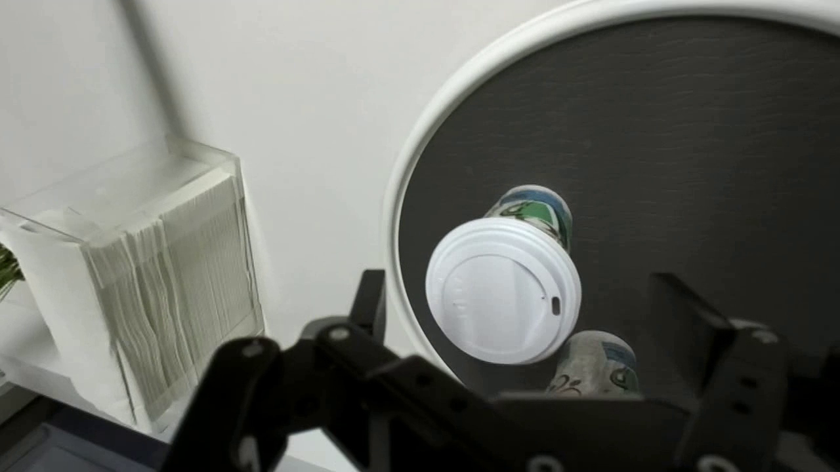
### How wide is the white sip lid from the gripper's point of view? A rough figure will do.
9 cm

